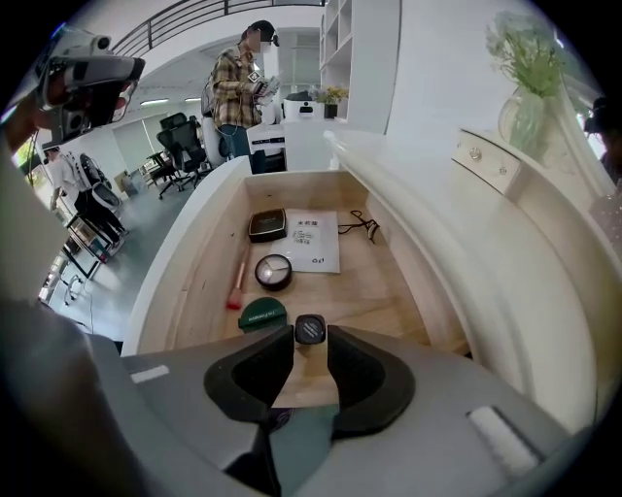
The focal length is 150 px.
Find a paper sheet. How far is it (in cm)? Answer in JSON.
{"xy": [314, 241], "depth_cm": 24.0}
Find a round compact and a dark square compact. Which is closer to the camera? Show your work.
Round compact: at (272, 272), depth ≈ 18.6 cm
Dark square compact: at (266, 224), depth ≈ 24.3 cm
Comparison: 18.6 < 24.3
Closer: round compact
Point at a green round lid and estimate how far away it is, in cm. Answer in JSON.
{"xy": [261, 314], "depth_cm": 15.3}
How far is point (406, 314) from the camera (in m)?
0.164
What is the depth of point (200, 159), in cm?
159.0
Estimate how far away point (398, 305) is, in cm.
17.2
